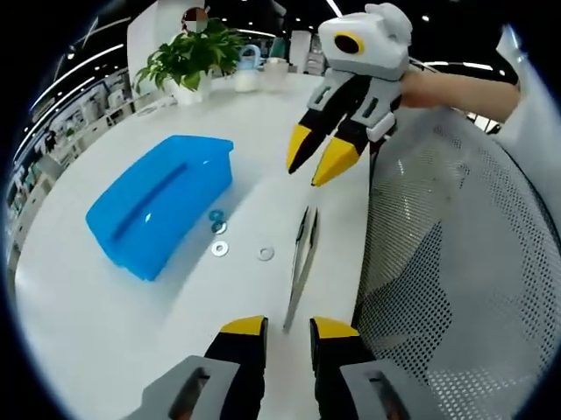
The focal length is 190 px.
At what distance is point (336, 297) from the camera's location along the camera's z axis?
5.72 inches

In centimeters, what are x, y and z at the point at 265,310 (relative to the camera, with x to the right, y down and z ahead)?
(-2.0, 6.5, 13.5)

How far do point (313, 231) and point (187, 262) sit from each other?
128 mm

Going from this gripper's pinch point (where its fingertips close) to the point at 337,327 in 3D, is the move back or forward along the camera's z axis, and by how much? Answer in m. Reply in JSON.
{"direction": "back", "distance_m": 0.027}

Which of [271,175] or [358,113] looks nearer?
[358,113]

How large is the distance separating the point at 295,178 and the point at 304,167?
2.9cm

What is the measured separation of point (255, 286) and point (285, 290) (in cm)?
2.5

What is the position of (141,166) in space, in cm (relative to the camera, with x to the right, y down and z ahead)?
(-19.4, -8.0, 17.1)

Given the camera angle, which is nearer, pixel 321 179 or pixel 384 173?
pixel 321 179

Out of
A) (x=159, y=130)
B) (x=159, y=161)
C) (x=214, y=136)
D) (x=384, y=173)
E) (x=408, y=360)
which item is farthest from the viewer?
(x=159, y=130)

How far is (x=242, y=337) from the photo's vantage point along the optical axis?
0.264 ft

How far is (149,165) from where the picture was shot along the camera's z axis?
0.182m

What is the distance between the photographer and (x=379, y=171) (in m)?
0.258

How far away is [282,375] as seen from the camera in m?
0.104

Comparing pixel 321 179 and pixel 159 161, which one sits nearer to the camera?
pixel 321 179

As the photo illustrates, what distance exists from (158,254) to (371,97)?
0.239 meters

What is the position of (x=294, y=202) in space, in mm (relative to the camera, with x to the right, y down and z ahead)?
(4, -29, 207)

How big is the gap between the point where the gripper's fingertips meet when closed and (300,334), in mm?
26

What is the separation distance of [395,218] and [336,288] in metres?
0.121

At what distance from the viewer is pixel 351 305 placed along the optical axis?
141 millimetres

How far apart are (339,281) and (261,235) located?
8.5cm

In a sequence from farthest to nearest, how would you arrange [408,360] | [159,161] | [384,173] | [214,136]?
[214,136]
[384,173]
[159,161]
[408,360]

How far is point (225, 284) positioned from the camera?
5.72 inches

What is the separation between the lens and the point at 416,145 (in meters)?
0.199

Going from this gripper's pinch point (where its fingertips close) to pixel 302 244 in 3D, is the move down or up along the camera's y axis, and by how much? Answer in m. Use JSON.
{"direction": "up", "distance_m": 0.043}

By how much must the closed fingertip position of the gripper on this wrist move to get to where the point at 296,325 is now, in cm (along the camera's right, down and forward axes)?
(0.1, 1.7, 1.4)

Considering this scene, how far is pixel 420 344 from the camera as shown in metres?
0.103
